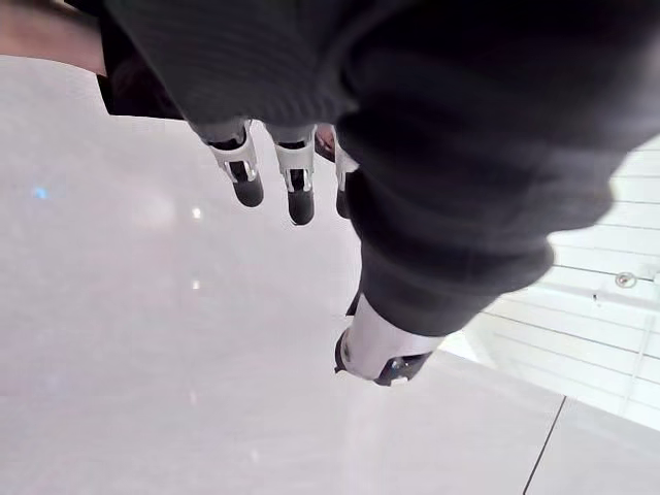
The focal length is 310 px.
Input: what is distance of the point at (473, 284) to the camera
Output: approx. 7.6 centimetres
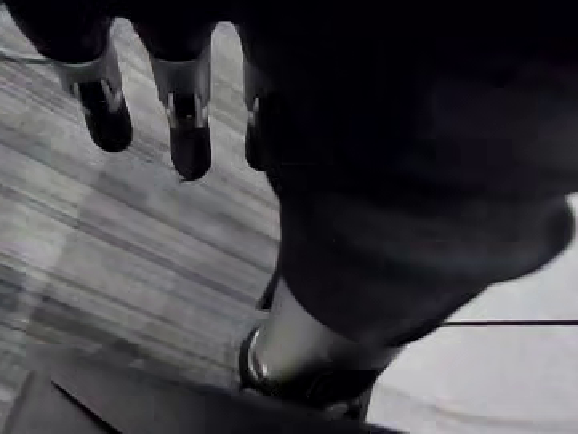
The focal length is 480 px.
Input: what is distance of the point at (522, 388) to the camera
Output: approx. 55.1 centimetres
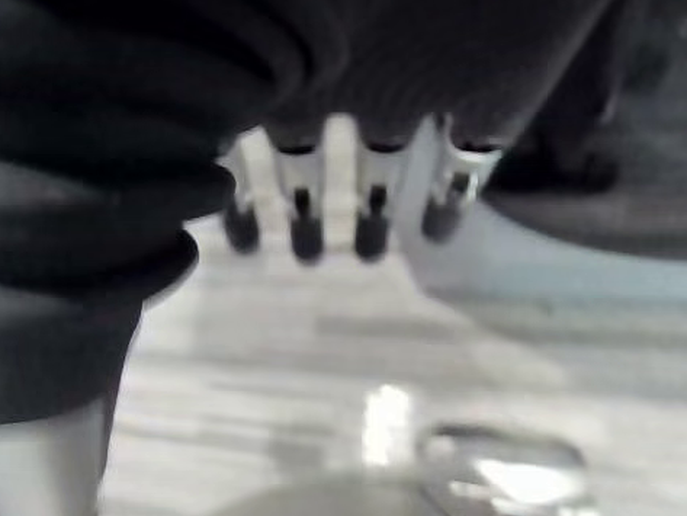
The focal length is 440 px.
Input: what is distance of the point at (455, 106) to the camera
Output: approx. 8.4 centimetres
